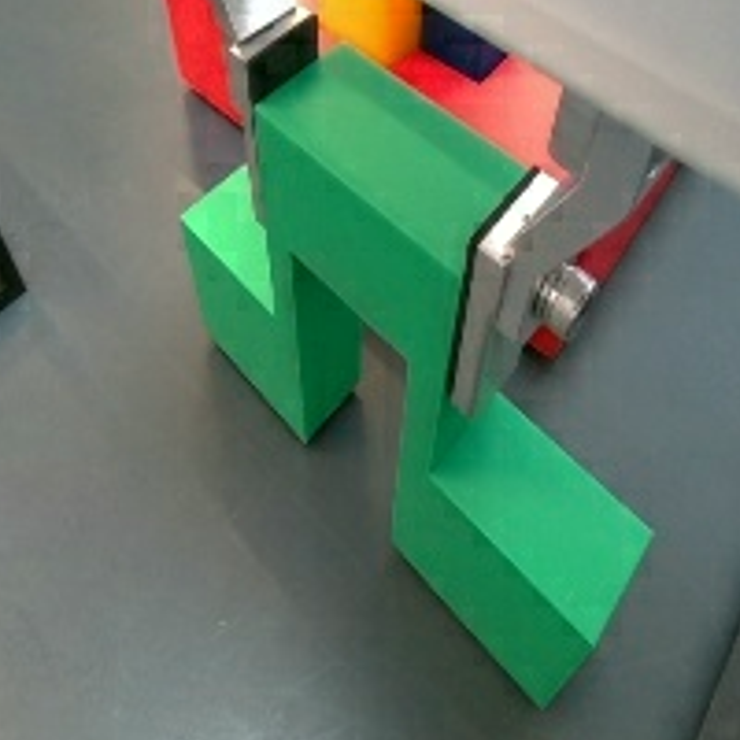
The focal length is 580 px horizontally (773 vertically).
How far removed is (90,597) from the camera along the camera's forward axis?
0.605ft

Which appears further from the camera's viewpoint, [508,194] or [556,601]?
[556,601]

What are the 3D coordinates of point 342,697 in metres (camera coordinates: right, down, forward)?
(-0.008, 0.075, 0.173)

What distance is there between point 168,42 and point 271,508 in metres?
0.246

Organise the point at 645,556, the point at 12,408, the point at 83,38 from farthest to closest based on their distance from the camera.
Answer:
1. the point at 83,38
2. the point at 12,408
3. the point at 645,556

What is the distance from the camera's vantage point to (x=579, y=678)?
0.178m

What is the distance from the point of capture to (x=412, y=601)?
0.615ft

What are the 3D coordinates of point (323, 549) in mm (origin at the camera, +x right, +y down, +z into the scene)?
(-16, 46, 195)

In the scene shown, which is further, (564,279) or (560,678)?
(560,678)

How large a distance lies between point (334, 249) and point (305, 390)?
0.064 metres

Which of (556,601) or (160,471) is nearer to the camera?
(556,601)

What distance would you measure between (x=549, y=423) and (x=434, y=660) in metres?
0.083

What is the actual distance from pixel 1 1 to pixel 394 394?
1.102 ft

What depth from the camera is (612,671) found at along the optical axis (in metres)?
0.179

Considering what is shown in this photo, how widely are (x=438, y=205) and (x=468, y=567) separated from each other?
81 mm

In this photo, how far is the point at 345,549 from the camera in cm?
19.6

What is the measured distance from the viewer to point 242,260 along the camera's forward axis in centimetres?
19.6

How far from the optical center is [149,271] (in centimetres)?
25.5

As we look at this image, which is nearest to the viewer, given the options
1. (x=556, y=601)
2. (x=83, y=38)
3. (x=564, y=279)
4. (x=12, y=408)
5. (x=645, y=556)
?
(x=564, y=279)

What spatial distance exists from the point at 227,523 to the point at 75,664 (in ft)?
0.188

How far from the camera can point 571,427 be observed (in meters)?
0.221

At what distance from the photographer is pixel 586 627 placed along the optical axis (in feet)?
0.463

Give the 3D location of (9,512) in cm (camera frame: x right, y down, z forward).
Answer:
(-12.9, 3.8, 19.8)
